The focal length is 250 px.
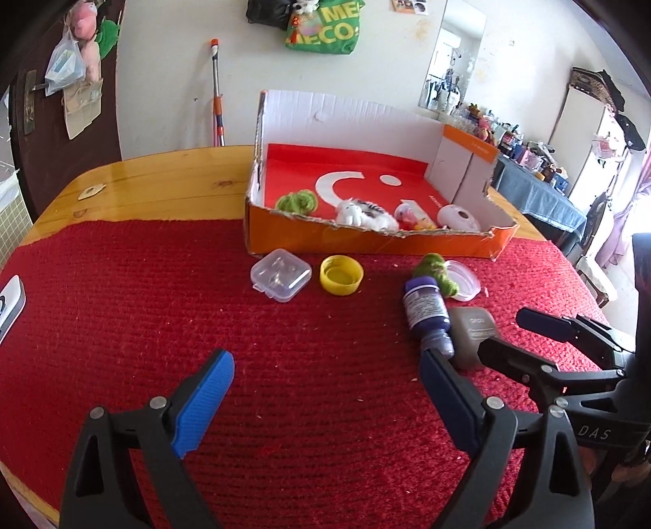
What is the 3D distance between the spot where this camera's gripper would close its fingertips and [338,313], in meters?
0.038

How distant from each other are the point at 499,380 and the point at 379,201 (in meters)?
0.228

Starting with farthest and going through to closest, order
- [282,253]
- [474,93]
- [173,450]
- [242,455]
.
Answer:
[474,93] > [282,253] > [242,455] > [173,450]

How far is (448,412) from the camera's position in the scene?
0.075m

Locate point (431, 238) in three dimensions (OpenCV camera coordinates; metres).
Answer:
(0.096, -0.036, 0.200)

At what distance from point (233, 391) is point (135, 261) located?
142 mm

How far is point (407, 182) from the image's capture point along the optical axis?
0.336 meters

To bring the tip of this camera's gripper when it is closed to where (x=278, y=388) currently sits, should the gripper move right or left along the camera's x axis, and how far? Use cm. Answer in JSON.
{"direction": "left", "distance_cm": 2.4}

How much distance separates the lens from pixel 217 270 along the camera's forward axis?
175mm

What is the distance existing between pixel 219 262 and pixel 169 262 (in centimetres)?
4.3

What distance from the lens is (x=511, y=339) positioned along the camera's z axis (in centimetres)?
17.0

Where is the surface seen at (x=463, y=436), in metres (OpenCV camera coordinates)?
(0.047, 0.053, 0.061)

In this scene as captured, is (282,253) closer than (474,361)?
No

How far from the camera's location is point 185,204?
235 mm

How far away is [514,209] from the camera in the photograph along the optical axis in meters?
0.408

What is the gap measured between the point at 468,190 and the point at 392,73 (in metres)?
1.169

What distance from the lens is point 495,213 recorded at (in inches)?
9.11

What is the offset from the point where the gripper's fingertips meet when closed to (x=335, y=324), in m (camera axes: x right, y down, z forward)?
(0.009, -0.006, 0.028)

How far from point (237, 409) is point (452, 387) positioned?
0.342ft

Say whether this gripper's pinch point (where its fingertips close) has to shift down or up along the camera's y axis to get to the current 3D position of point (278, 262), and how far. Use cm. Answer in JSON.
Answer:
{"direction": "up", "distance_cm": 4.7}

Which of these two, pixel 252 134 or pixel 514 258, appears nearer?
pixel 514 258

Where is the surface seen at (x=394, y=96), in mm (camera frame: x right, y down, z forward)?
(382, -983, 1019)

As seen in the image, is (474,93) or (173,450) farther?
(474,93)

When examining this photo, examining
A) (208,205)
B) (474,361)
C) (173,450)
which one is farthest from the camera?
(208,205)

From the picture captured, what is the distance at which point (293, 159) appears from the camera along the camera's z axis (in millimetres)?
322

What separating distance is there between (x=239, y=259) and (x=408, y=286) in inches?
5.07

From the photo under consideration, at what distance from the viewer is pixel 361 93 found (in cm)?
100.0
